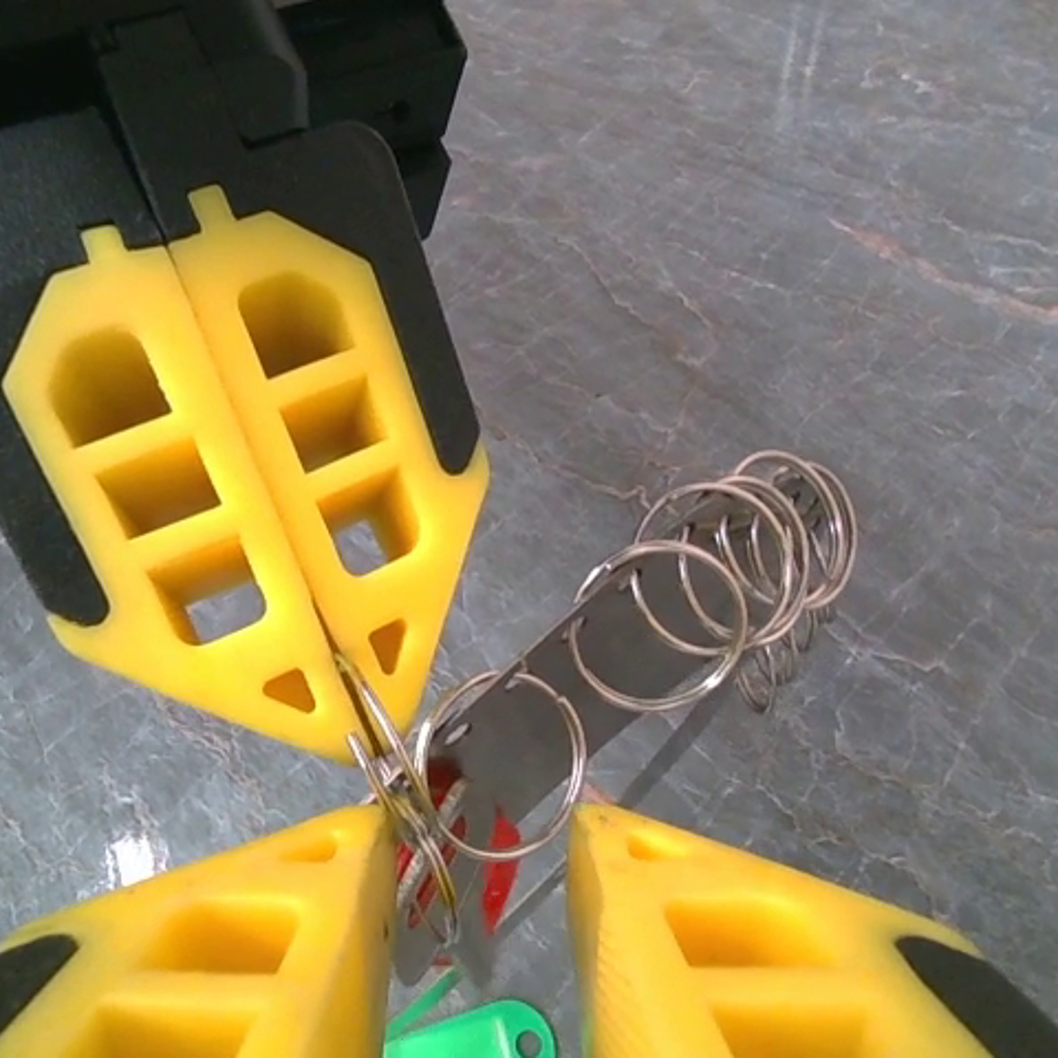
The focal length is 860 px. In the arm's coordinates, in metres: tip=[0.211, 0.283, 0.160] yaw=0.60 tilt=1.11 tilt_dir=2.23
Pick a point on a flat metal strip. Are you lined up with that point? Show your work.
Flat metal strip: at (547, 710)
Where the gripper would land if lowered vertically: (564, 1025)
Gap right in the image ≈ 0.007 m
Gap up in the image ≈ 0.026 m
Image right, in the arm's axes = (cos(yaw), sin(yaw)) = (cos(0.60), sin(0.60)) = (0.825, 0.565)
Image up, in the arm's axes = (-sin(yaw), cos(yaw)) = (-0.565, 0.825)
Move = gap right * image right + gap up * image up = 0.007 * (0.825, 0.565) + 0.026 * (-0.565, 0.825) = (-0.009, 0.025) m
New position = tip + move = (0.211, 0.283) + (-0.009, 0.025) = (0.202, 0.308) m
Distance to move = sqrt((-0.009)^2 + 0.025^2) = 0.027 m
Lined up (within 0.02 m)? 0.027 >= 0.02, so no
